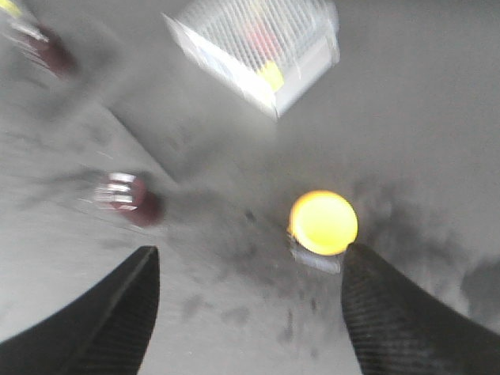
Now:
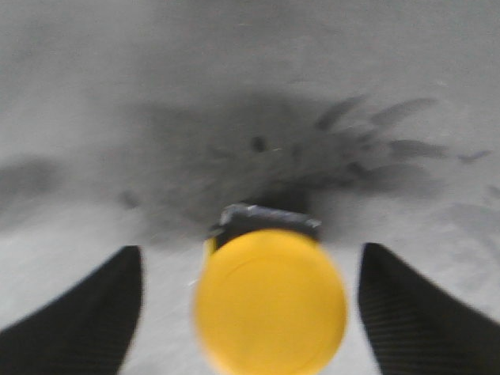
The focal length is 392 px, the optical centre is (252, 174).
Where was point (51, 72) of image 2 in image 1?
[218, 146]
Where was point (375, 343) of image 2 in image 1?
on the gripper
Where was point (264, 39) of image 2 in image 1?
[326, 140]
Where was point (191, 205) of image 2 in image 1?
[278, 219]
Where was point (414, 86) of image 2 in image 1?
[407, 170]
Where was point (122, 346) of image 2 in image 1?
on the gripper
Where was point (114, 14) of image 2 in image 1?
[253, 124]
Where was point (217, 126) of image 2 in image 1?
[297, 180]
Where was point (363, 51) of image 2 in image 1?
[379, 150]
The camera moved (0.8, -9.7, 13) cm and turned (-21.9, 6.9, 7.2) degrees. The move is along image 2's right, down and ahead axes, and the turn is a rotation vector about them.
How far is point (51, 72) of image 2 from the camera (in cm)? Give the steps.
In image 1: (218, 146)
Lens distortion: small
Corrected for the turn = (218, 146) rotated by (21.9, -6.9, -7.2) degrees = (149, -10)
Shift in x = 149 - 51 = 98 px
Pixels from centre = 149 - 252 = -103 px
Depth = (focal length × move right - pixels from centre × move ahead) / shift = (392 × 0.8 - (-103) × 13) / 98 = (313.6 - (-1339)) / 98 = 1652.6 / 98 = 16.9 cm
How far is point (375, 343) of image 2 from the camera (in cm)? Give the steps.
In image 1: it moves with the camera, so can't triangulate
Estimated depth ≈ 10.8 cm
